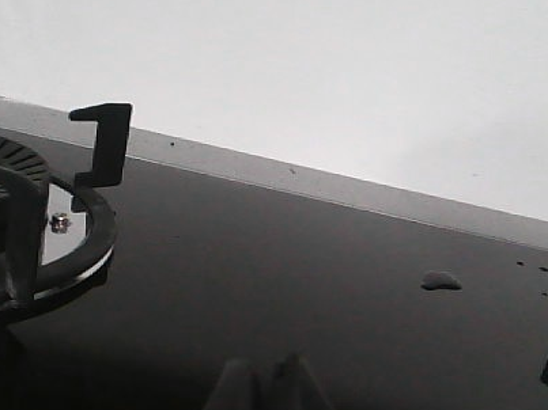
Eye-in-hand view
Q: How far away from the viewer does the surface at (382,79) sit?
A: 552 mm
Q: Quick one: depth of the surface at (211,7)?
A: 533 mm
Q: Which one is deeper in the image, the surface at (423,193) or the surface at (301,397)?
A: The surface at (423,193)
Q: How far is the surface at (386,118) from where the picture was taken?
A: 563 mm
